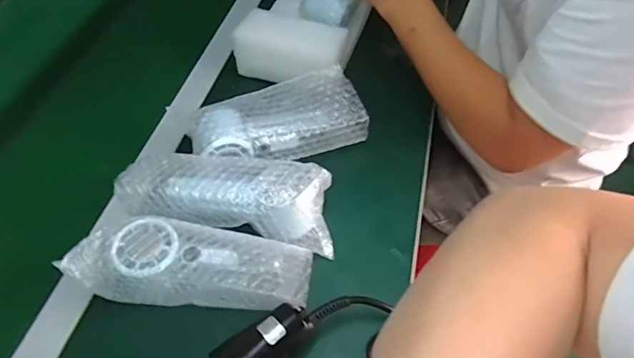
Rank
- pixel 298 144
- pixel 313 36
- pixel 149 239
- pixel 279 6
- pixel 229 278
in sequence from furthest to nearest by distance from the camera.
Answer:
pixel 279 6 → pixel 313 36 → pixel 298 144 → pixel 149 239 → pixel 229 278

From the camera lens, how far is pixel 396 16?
1.773 feet

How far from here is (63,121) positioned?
2.790 feet

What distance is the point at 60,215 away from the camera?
0.856 m

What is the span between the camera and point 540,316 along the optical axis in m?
0.212

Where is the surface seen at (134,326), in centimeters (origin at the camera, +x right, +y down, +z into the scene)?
(-16.7, 13.4, 41.8)

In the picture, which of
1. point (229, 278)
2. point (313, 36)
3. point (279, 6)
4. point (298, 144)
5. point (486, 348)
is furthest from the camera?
point (279, 6)

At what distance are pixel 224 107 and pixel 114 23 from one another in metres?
0.542

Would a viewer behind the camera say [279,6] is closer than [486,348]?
No

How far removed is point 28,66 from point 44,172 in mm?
191

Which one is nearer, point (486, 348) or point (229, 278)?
point (486, 348)

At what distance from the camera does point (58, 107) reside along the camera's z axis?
840 mm

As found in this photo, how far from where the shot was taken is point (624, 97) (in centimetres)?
39.0

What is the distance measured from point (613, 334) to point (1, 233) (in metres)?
0.933

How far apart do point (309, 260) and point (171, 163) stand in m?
0.166

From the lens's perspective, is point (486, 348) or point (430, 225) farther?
point (430, 225)

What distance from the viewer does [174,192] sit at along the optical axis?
0.423 meters

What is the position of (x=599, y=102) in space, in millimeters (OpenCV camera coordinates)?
(253, -69, 404)

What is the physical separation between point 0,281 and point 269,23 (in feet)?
2.208

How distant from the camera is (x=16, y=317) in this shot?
0.813 m

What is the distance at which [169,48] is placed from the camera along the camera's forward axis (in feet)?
3.088

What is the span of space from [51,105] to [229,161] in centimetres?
56.8

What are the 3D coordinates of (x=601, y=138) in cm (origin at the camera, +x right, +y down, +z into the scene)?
(26.7, -3.8, 42.4)
